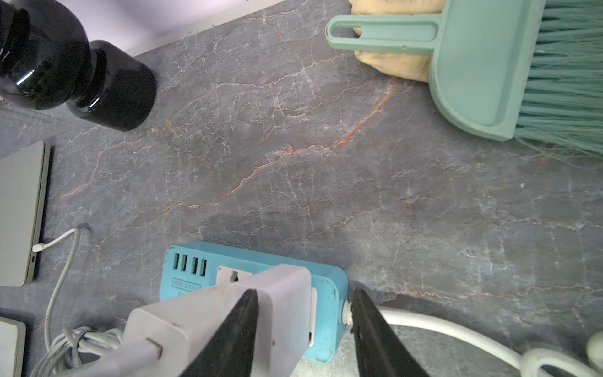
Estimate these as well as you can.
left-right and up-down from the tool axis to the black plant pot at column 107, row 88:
left 218 millimetres, up 73 millimetres
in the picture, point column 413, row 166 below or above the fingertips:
above
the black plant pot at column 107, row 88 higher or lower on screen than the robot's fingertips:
higher
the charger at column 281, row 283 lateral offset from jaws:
left 10 millimetres
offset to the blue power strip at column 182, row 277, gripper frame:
left 102 millimetres, down 57 millimetres, forward 64 millimetres
